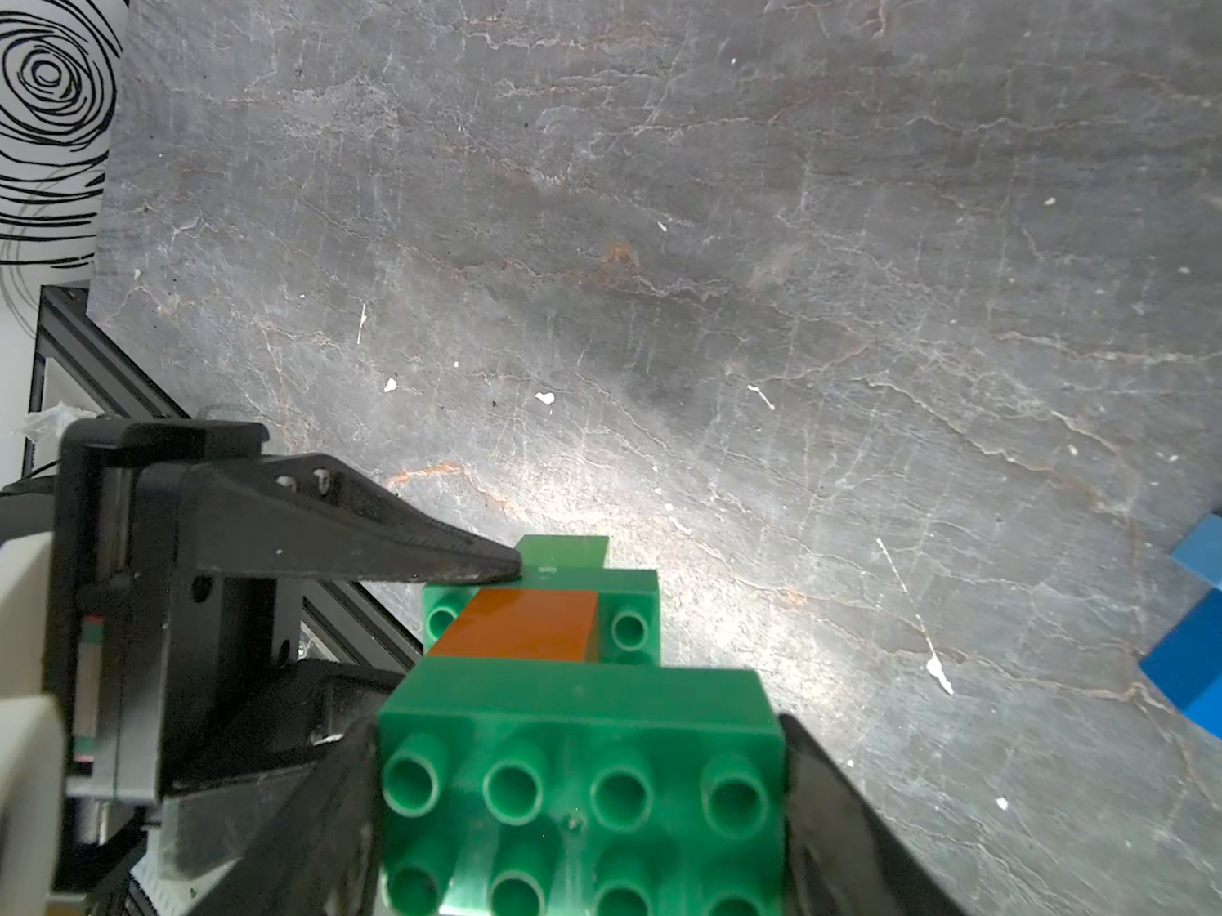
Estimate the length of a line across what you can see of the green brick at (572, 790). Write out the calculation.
True size: about 6.0 cm
Edges: (384, 789), (782, 792)
Size in pixels = sqrt((782 - 384)^2 + (792 - 789)^2) = 398 px
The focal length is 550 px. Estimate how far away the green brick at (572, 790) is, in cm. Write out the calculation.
Distance = focal length * true size / size in pixels = 550 * 6.0 / 398 = 8.3 cm
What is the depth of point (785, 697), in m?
0.27
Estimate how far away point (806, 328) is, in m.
0.25
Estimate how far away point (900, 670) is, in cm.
24.6
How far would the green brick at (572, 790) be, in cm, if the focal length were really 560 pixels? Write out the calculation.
Distance = focal length * true size / size in pixels = 560 * 6.0 / 398 = 8.4 cm
